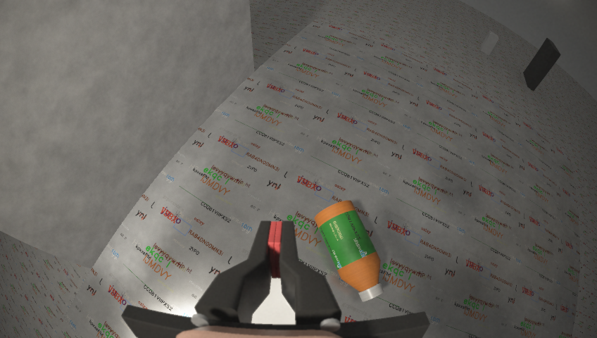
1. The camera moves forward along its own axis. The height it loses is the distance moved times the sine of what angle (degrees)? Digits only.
60
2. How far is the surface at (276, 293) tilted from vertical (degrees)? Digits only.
52
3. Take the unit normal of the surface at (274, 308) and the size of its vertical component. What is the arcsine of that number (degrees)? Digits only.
90
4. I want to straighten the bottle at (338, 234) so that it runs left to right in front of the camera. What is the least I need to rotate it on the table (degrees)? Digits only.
68
